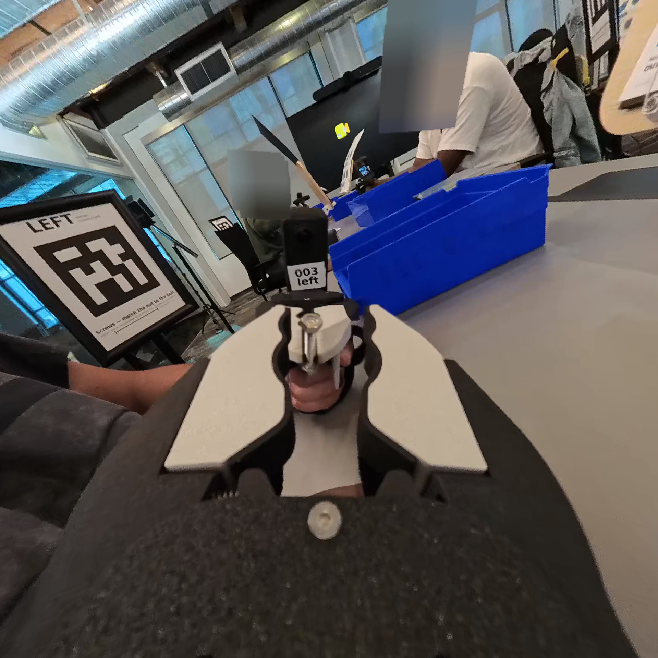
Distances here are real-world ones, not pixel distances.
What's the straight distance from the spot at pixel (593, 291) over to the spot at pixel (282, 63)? 544.1 cm.
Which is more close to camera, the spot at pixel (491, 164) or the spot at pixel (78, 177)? The spot at pixel (491, 164).
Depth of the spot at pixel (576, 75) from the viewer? 98.7 cm.
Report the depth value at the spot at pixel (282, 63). 402.4 cm.
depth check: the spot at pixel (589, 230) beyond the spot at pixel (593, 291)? Yes.
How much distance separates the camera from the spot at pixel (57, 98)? 257.6 cm.
